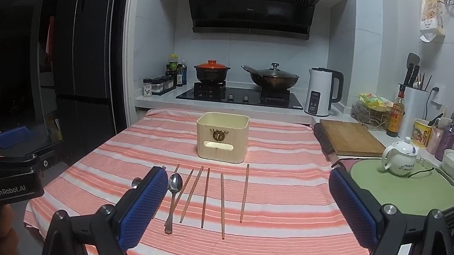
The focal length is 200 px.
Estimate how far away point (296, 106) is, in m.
1.111
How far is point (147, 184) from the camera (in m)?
0.089
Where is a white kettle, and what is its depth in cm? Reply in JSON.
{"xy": [398, 157], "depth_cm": 41.0}
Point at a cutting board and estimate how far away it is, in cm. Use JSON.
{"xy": [350, 138], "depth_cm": 66.3}
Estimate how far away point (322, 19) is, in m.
1.359
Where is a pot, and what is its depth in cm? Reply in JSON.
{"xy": [273, 78], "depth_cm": 112.4}
